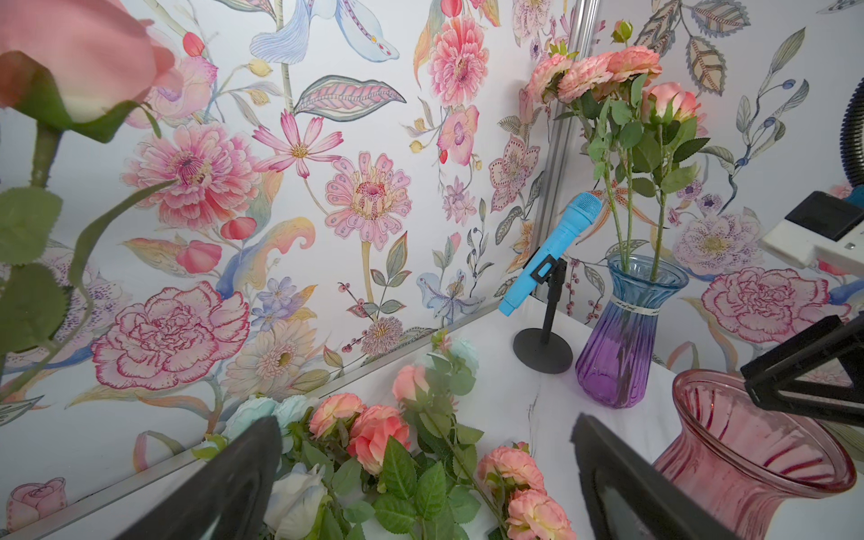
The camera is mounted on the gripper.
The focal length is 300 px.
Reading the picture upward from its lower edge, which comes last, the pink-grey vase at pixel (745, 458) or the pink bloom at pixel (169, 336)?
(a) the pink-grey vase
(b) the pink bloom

(b) the pink bloom

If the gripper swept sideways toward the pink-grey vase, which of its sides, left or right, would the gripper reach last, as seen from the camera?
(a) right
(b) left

(a) right

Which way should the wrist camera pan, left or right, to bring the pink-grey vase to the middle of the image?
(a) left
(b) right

(b) right

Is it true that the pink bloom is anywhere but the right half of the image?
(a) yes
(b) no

(a) yes

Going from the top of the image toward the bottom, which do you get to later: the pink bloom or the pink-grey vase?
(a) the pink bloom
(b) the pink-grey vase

(b) the pink-grey vase

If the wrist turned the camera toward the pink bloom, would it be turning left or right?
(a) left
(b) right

(a) left

